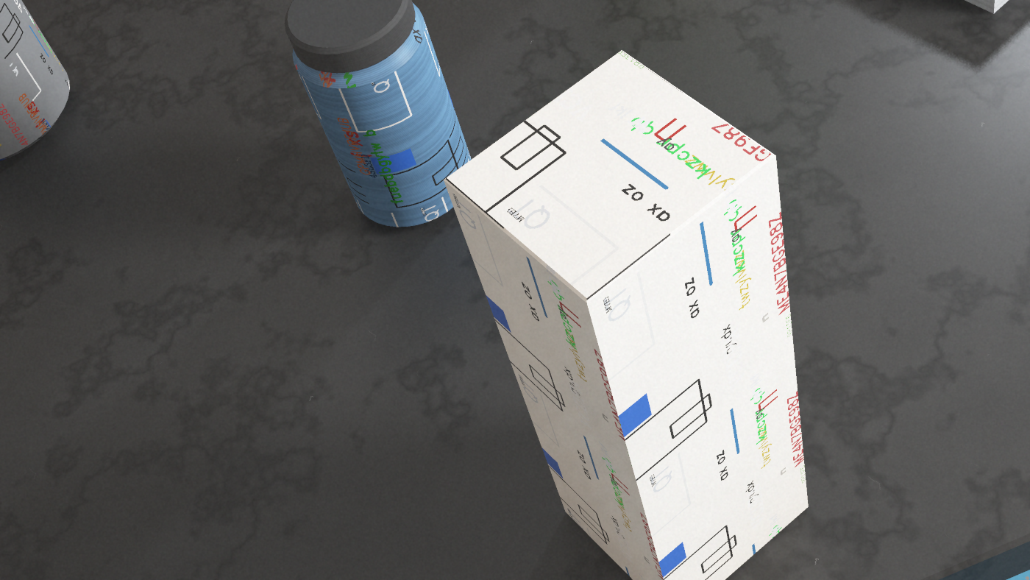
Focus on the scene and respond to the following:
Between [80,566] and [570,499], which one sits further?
[80,566]

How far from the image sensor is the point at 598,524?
54.8 centimetres

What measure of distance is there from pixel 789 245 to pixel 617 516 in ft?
0.614

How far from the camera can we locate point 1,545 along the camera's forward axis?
634mm

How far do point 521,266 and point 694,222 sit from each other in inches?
2.07

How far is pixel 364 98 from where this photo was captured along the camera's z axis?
62.3 centimetres

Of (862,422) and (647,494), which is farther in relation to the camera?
(862,422)

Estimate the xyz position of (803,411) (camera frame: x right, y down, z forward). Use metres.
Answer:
(0.119, 0.050, 0.591)

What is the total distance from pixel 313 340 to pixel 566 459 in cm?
18.7

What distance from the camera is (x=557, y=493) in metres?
0.591

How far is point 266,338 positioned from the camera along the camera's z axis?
675mm

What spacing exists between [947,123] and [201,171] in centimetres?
37.9

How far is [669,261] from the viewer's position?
400 millimetres

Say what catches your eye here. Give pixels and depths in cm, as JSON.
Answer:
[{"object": "box", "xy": [645, 318], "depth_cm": 40.9}]

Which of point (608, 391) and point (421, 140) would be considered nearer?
point (608, 391)

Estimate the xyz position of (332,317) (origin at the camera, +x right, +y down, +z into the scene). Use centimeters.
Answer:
(-8.6, 1.3, 67.4)

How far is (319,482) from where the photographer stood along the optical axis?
61.9 cm

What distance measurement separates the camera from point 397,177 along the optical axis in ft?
2.177
